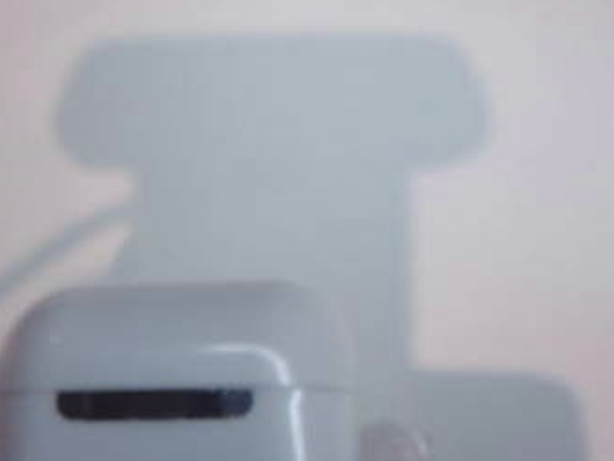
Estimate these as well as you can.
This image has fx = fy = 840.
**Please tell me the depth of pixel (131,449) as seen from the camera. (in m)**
Approx. 0.092 meters

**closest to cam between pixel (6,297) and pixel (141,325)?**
Pixel (141,325)

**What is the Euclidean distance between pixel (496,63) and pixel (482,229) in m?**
Approx. 0.034 meters

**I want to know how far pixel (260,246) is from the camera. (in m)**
Approx. 0.165 meters

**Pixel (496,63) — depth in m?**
Approx. 0.170 meters

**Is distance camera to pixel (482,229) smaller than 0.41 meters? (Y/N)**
Y

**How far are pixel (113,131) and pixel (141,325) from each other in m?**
Approx. 0.081 meters

